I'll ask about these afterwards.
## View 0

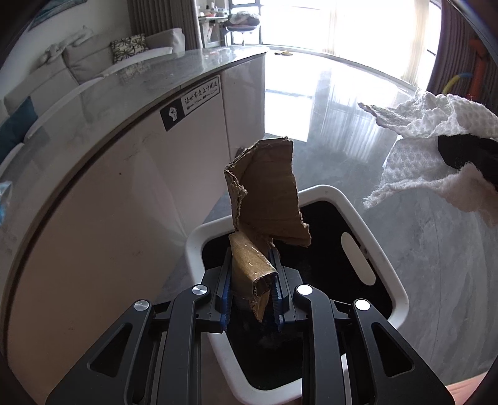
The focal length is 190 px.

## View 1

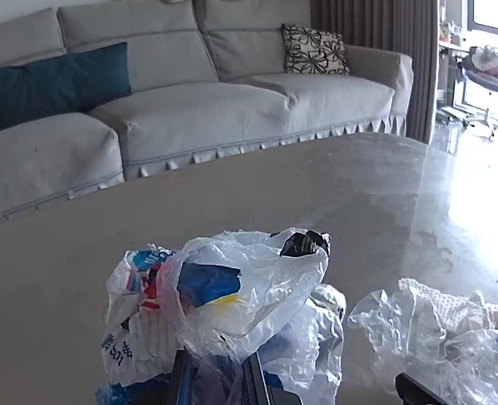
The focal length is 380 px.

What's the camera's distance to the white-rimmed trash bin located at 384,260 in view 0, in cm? 16.9
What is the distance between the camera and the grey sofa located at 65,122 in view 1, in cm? 120.4
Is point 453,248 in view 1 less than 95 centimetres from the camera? yes
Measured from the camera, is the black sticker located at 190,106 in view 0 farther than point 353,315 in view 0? yes
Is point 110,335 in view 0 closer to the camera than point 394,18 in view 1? yes
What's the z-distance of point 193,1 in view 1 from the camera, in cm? 186.4
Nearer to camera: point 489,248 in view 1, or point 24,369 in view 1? point 24,369 in view 1
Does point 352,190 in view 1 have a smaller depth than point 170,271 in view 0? no
